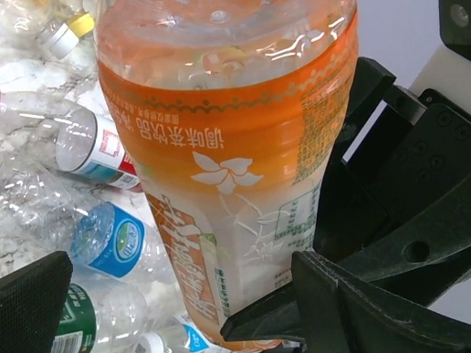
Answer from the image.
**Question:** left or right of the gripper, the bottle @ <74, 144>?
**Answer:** left

